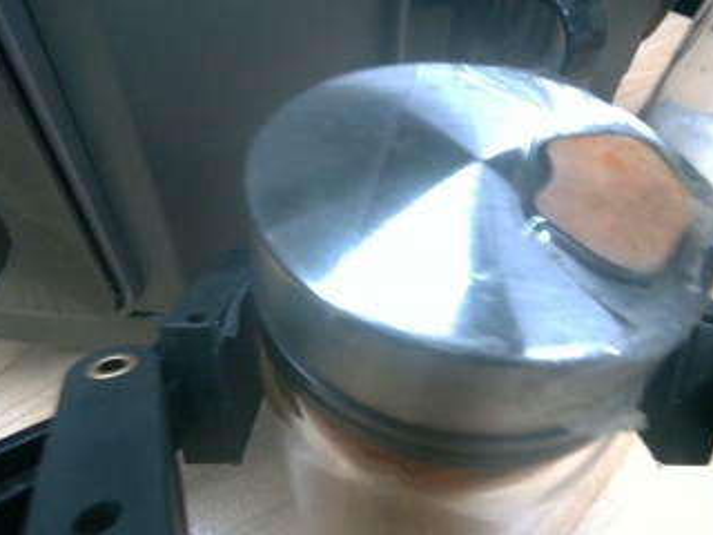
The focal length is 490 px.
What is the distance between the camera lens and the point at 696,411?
0.076m

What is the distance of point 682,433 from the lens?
7.7 centimetres

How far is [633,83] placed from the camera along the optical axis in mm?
322

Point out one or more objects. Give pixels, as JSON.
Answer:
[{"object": "round brushed-metal lid", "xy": [451, 268]}]

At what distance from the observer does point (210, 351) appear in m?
0.076
